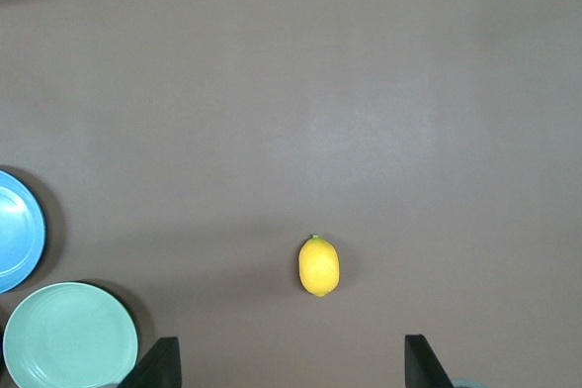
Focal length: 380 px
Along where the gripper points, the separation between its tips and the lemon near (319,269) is 38.1 centimetres.
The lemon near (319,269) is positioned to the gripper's right.
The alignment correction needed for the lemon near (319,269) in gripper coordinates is 1.6 centimetres right and 8.3 centimetres down.
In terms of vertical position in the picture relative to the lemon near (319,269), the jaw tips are further down.
